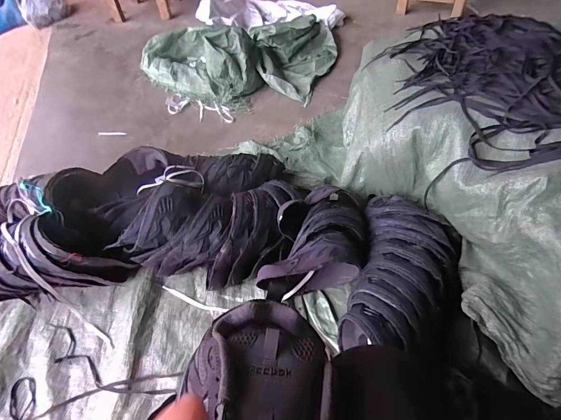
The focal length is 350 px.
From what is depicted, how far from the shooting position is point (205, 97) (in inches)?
52.50

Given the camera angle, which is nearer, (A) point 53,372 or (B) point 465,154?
(B) point 465,154

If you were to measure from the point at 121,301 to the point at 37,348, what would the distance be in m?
0.195

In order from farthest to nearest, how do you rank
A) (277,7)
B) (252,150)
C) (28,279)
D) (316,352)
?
1. (277,7)
2. (252,150)
3. (28,279)
4. (316,352)

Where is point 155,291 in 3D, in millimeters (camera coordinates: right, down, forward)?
(-299, 196, 826)

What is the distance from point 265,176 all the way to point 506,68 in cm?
55.9

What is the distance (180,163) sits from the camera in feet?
2.877

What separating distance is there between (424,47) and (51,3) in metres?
2.312

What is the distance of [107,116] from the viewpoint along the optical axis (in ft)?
4.336

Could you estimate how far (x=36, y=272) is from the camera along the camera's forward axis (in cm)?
72.5

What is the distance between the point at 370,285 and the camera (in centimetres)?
65.1

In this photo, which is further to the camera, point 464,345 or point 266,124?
point 266,124

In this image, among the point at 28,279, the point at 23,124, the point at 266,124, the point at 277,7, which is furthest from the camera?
the point at 277,7

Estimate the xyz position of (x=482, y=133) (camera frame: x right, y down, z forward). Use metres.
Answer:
(0.376, -0.143, 0.644)

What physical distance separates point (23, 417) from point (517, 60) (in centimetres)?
119.8

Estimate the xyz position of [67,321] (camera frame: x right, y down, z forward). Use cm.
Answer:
(-49.9, 26.2, 80.9)

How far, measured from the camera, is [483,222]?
64.0 centimetres

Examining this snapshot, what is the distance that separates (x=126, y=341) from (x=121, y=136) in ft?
2.556

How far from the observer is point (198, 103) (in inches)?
52.25

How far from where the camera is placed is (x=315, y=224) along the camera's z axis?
0.725 m

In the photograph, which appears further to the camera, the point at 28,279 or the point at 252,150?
the point at 252,150

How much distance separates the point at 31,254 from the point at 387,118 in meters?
0.809

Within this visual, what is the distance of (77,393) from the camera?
706 millimetres
